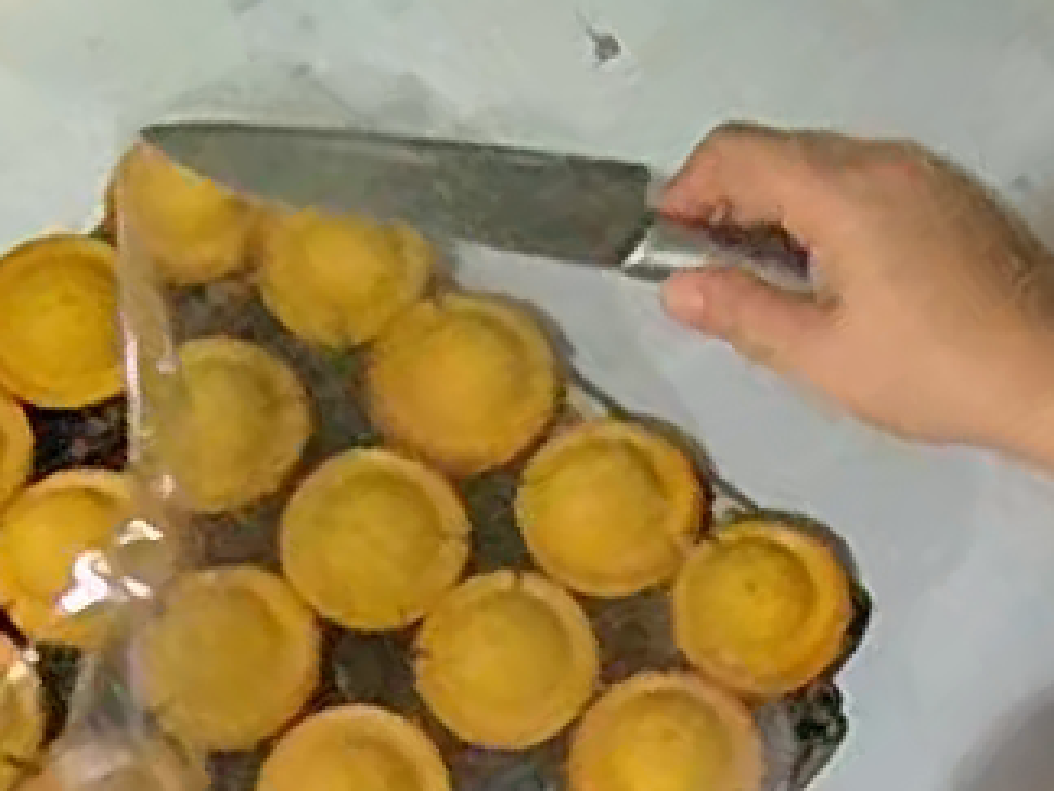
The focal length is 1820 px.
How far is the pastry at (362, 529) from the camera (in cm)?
65.1
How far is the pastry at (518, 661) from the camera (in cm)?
64.3
